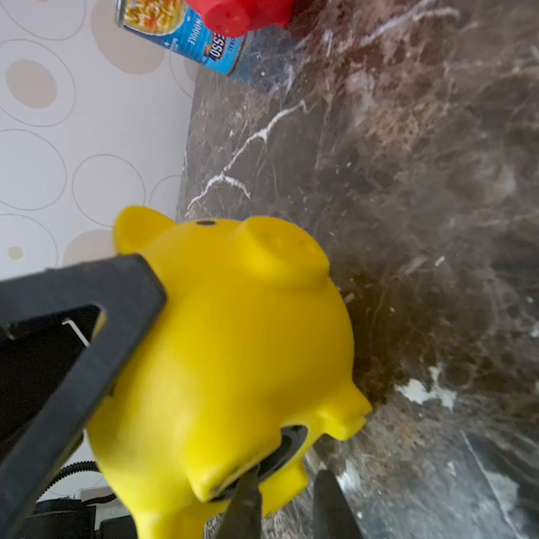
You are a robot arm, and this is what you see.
**Question:** Distance from the jaw tips to the red piggy bank @ (239, 7) along the approach axis?
**Answer:** 0.185 m

**Question:** Please tell me if, in the camera image, the end effector must shift up or down to be aimed at the red piggy bank @ (239, 7).
**Answer:** up

**Question:** can u tell if the red piggy bank @ (239, 7) is left or right of gripper
**Answer:** left

